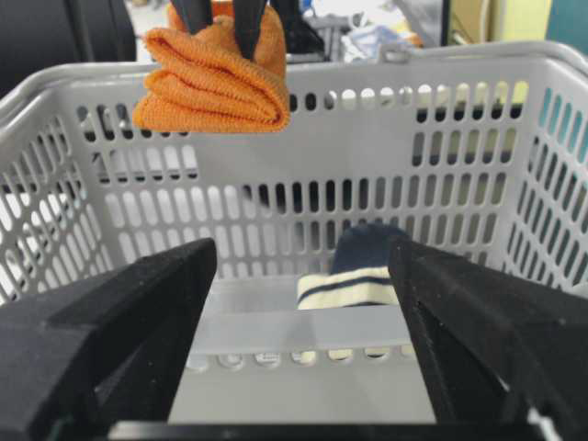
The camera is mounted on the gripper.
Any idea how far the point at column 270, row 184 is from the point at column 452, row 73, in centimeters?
17.5 centimeters
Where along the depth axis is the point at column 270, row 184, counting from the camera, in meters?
0.522 meters
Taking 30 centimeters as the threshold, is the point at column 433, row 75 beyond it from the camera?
Yes
